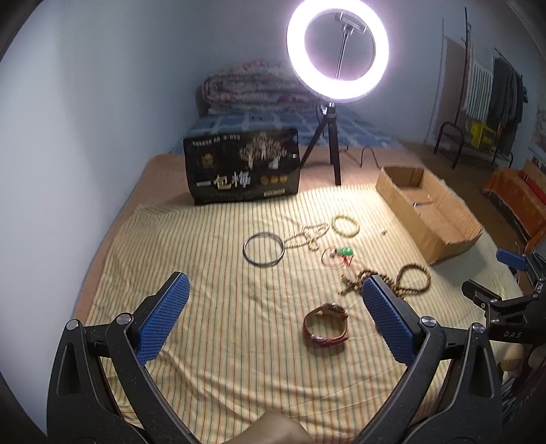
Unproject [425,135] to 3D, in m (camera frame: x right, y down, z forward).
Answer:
(1.656, -0.870, 1.725)

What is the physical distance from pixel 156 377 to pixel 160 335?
0.217 metres

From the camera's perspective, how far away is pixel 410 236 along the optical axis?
14.29 inches

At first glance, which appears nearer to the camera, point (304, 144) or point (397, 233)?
point (397, 233)

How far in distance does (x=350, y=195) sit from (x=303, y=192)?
0.362 ft

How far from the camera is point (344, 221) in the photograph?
40.5 centimetres

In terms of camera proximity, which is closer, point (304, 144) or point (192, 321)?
point (192, 321)

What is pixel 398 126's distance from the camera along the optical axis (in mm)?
1697

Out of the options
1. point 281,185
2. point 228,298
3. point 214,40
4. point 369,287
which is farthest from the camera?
point 214,40

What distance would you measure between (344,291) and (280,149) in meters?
0.296

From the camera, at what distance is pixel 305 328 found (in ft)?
0.794

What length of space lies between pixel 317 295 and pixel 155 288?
10.03 inches

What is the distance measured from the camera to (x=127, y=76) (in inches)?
15.11

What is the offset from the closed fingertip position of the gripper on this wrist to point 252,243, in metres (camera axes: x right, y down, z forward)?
(-0.036, 0.014, 0.233)

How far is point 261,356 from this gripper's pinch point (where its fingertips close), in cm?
16.9

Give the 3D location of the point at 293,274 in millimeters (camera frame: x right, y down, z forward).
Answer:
(31, 90, 314)

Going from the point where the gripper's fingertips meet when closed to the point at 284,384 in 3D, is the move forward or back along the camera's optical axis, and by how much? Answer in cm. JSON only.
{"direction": "forward", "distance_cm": 6.1}

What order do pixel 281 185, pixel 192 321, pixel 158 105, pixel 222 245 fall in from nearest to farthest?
pixel 192 321 → pixel 222 245 → pixel 281 185 → pixel 158 105

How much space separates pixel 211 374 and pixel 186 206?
1.109ft

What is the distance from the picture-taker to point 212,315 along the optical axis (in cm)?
26.1

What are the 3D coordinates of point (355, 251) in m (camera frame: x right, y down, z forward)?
(0.143, 0.063, 0.344)

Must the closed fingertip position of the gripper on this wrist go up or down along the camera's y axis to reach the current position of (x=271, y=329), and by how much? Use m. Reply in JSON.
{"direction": "down", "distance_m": 0.116}

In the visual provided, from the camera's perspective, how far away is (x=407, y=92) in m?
1.447

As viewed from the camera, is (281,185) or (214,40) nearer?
(281,185)

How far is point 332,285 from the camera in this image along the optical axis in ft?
0.972

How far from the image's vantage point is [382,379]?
179 mm

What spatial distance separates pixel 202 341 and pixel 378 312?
0.779 ft
